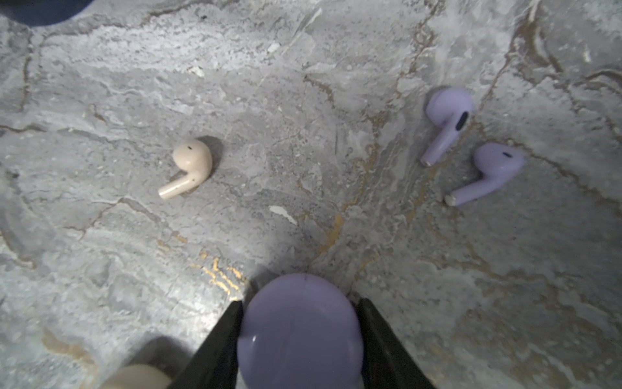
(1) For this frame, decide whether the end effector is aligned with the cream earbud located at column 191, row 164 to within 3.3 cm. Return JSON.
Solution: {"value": false}
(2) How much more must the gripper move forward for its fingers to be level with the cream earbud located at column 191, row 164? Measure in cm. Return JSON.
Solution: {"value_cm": 3}
